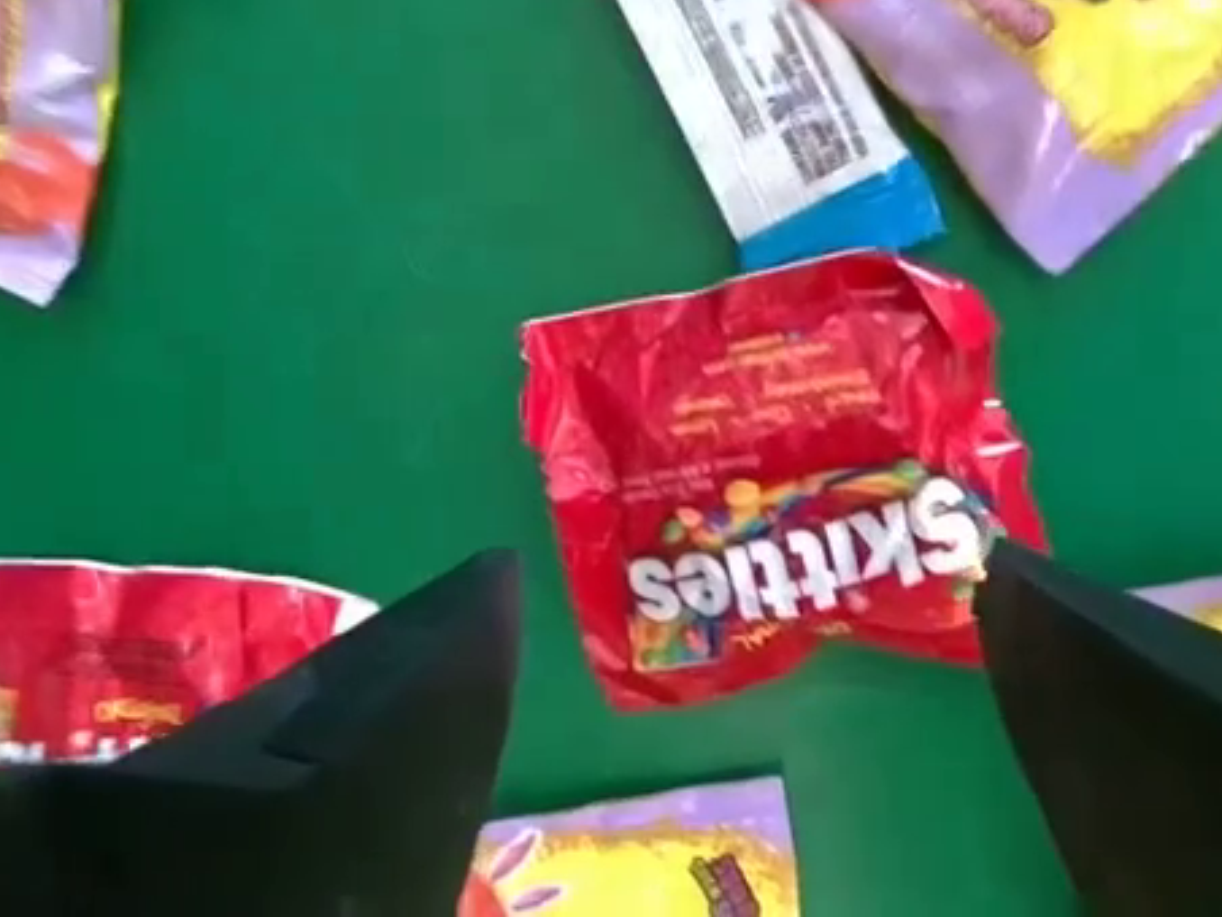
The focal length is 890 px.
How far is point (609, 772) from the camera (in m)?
0.157
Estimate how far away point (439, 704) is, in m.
0.078
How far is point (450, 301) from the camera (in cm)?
15.6
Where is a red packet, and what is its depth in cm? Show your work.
Location: (771, 428)
Edge pixels: (558, 534), (1015, 434)
Apparent size = √((1015 - 558)² + (534 - 434)²) = 468 px
Physical size ≈ 7.6 cm
Depth = focal length × physical size / apparent size = 890 × 7.6 / 468 = 14.5 cm
